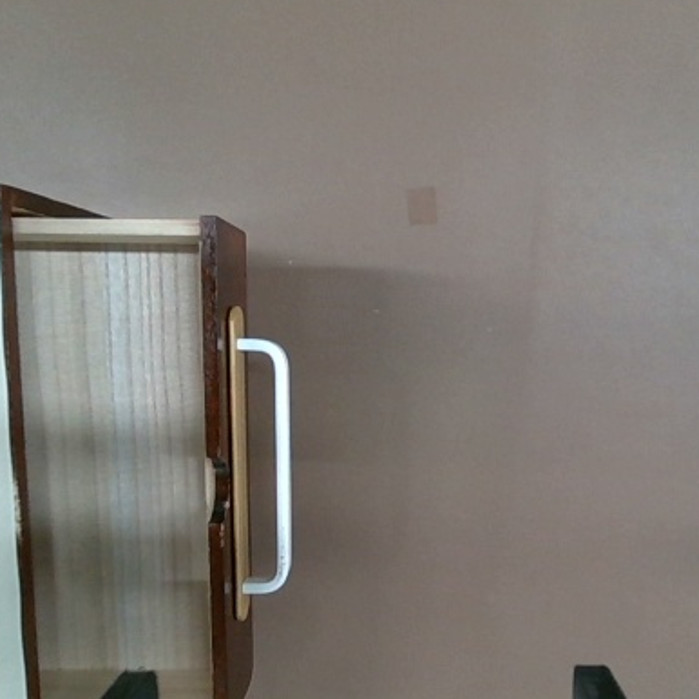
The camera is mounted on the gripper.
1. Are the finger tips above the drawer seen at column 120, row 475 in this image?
No
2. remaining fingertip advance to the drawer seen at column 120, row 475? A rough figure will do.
12 in
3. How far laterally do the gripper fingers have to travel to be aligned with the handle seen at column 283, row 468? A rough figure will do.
Left 3 in
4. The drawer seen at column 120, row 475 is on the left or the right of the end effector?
Left
